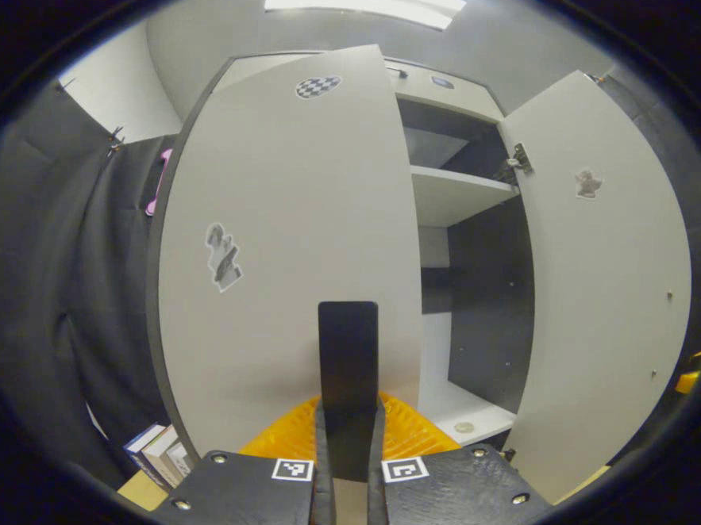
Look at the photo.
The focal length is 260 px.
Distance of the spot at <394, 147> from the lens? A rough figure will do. 17 cm.
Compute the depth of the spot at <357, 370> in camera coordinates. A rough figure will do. It's about 11 cm away.
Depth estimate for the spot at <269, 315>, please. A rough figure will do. 14 cm, roughly.
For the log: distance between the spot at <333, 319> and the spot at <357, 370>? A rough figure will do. They're about 3 cm apart.
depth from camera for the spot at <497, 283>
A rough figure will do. Close to 28 cm.
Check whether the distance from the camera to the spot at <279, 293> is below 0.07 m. No
